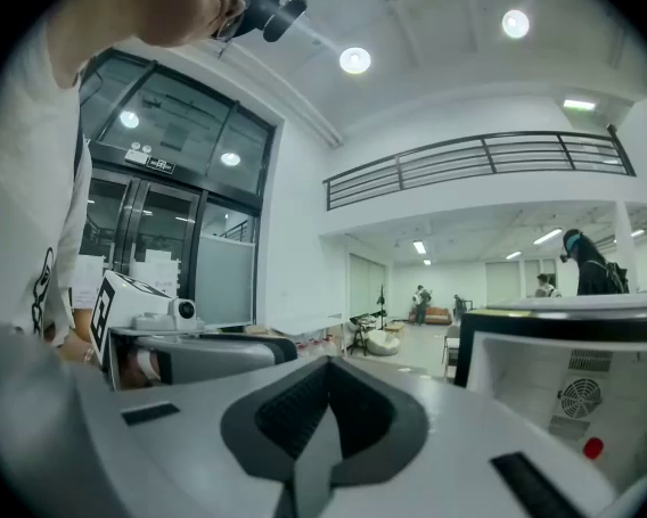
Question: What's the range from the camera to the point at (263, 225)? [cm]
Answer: Maybe 265.8 cm.

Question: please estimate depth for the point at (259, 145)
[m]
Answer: Roughly 2.895 m.

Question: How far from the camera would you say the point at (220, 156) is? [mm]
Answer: About 2299 mm.

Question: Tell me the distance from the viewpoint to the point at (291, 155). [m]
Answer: Somewhere near 3.036 m.

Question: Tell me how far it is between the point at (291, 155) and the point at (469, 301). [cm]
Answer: They're about 749.0 cm apart.

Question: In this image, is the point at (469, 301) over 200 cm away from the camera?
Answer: yes

